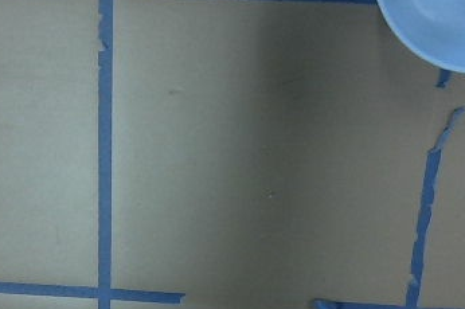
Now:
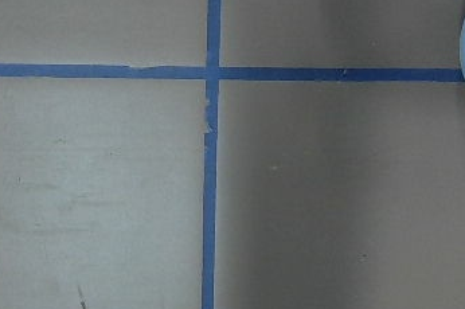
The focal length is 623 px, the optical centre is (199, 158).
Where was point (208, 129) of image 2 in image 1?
[103, 47]
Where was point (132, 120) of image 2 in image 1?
[19, 34]
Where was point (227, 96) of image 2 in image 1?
[123, 10]
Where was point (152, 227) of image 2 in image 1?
[44, 153]
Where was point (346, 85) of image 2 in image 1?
[254, 3]
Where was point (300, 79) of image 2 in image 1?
out of view
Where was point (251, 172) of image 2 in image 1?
[150, 97]
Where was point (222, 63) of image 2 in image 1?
out of view
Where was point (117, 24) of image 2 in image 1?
out of view
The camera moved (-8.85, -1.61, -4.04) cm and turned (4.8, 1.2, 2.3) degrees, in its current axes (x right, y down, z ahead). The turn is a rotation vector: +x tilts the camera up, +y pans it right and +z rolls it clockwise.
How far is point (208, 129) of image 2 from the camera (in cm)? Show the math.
In image 1: (103, 47)
Lens distortion: small
Corrected for the turn = (103, 47) rotated by (-4.8, -1.2, -2.3) degrees = (87, 104)
Shift in x = 87 - 208 = -121 px
Pixels from centre = 87 - 199 = -112 px
Depth = (focal length × move right - pixels from centre × move ahead) / shift = (623 × (-8.85) - (-112) × (-4.04)) / (-121) = (-5513.55 - 452.48) / (-121) = -5966.03 / (-121) = 49.3 cm
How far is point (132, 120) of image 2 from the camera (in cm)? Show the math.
In image 1: (19, 34)
Lens distortion: small
Corrected for the turn = (19, 34) rotated by (-4.8, -1.2, -2.3) degrees = (3, 94)
Shift in x = 3 - 132 = -129 px
Pixels from centre = 3 - 199 = -196 px
Depth = (focal length × move right - pixels from centre × move ahead) / shift = (623 × (-8.85) - (-196) × (-4.04)) / (-129) = (-5513.55 - 791.84) / (-129) = -6305.39 / (-129) = 48.9 cm
